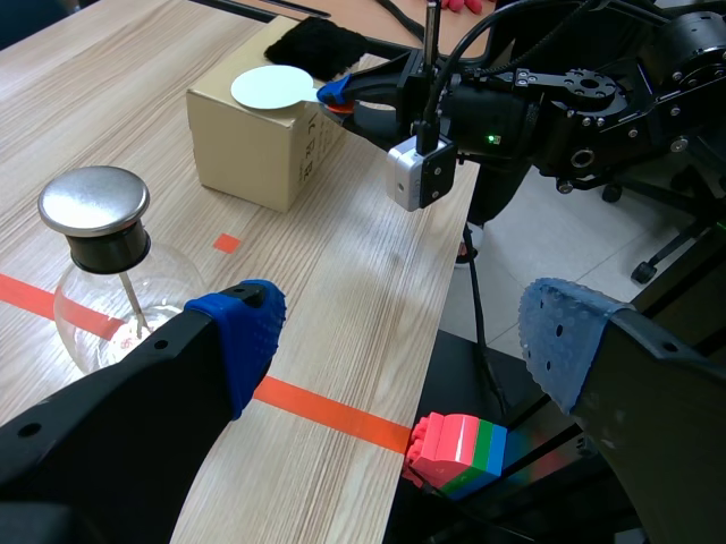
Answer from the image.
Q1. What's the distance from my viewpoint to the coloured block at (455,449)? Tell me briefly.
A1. Around 28.4 centimetres.

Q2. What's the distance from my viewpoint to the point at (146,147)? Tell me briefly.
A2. Around 47.3 centimetres.

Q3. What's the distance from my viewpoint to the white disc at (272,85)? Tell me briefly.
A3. Around 39.2 centimetres.

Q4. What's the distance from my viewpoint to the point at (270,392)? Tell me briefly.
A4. Around 33.3 centimetres.

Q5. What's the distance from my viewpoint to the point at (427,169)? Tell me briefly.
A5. Around 27.6 centimetres.

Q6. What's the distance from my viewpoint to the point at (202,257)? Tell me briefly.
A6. Around 39.7 centimetres.

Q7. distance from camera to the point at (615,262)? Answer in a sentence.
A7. The point at (615,262) sits about 154.0 centimetres away.

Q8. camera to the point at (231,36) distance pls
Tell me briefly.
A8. About 63.9 centimetres.

